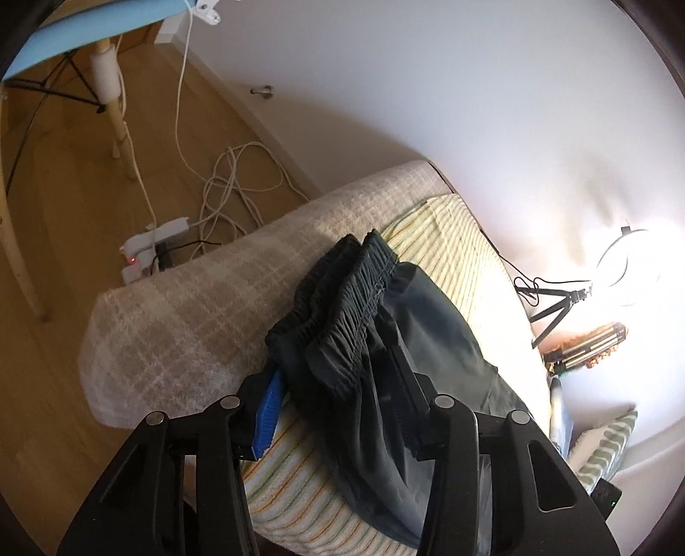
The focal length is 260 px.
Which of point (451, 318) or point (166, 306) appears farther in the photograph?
point (451, 318)

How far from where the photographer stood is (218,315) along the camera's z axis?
11.4 centimetres

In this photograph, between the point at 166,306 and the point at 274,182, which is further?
the point at 274,182

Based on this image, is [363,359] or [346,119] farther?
[346,119]

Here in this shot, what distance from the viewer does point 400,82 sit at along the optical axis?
17.24 inches

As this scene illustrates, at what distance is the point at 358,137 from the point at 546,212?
0.461m

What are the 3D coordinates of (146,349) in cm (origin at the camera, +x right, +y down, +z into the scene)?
(-8.2, 2.9, 8.9)

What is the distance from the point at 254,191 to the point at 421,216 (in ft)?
1.448

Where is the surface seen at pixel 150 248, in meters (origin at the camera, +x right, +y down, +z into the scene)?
(-0.295, -0.053, 0.338)

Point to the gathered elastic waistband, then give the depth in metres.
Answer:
(342,308), 0.110 metres

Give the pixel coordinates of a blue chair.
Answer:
[86,25]

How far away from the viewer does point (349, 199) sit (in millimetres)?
214

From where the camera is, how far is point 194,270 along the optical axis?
12.2 cm

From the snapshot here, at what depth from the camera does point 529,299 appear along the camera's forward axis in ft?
1.785

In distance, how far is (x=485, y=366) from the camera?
8.35 inches

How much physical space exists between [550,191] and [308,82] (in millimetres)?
617

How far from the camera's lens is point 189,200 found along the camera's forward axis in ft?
1.526

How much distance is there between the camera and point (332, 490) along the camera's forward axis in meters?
0.095

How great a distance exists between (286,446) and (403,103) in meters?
0.606
